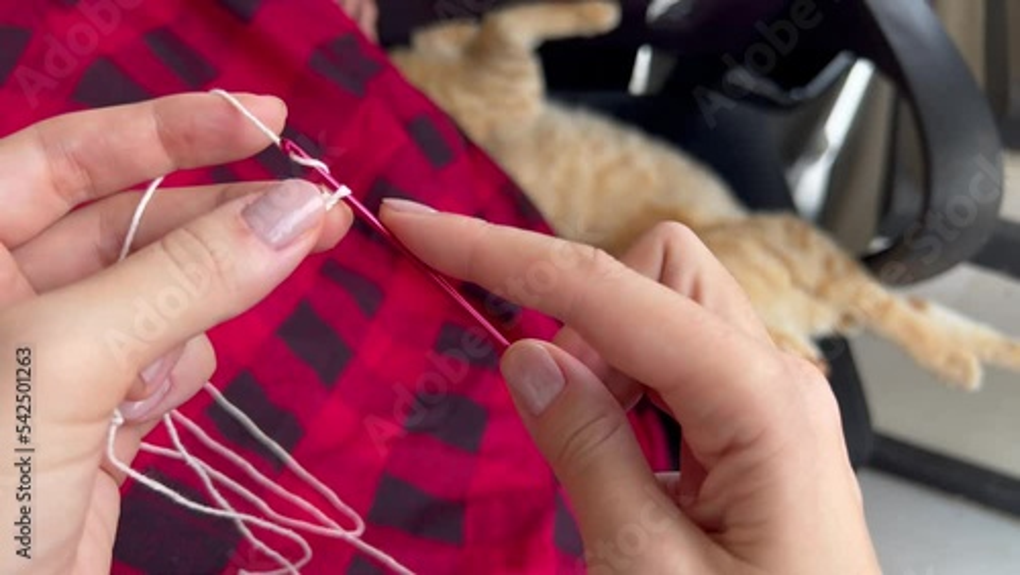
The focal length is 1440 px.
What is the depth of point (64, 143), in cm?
30.1
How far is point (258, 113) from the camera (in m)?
0.293
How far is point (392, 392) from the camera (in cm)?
39.5
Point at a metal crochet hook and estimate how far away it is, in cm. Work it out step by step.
Location: (394, 241)
Edges: (280, 139), (508, 345)
Span in the image = sqrt((508 - 280)**2 + (345 - 139)**2) = 307 px
Real span ~ 6.2 cm
Depth = focal length * real span / span in the image = 1440 * 6.2 / 307 = 29.1 cm
